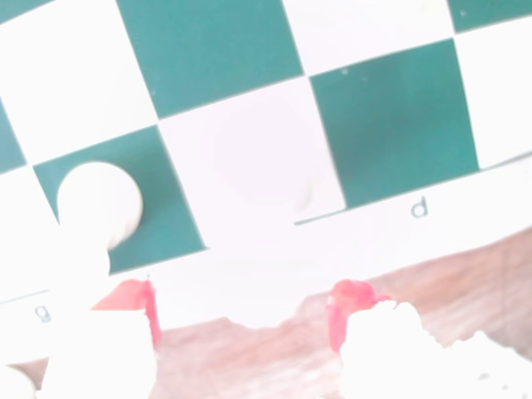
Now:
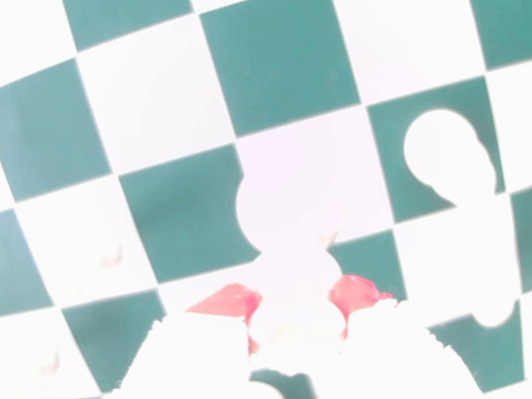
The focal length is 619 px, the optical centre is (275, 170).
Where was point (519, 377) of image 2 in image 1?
[473, 169]
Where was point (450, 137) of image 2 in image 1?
out of view
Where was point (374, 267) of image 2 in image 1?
out of view
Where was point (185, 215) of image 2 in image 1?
out of view
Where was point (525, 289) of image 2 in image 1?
[461, 29]
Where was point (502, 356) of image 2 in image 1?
[443, 130]
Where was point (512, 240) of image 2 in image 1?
out of view
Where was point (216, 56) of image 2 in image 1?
out of view
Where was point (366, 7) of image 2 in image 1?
out of view
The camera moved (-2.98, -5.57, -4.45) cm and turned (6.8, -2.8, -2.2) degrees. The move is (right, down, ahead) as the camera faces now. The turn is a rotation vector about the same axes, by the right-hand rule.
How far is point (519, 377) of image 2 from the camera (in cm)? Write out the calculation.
Match in image 1: (473, 169)
Lens distortion: too large to triangulate
Depth by eye ≈ 19.6 cm
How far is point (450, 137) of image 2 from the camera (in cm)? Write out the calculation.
Match in image 1: out of view, so can't triangulate
Depth by eye ≈ 16.2 cm
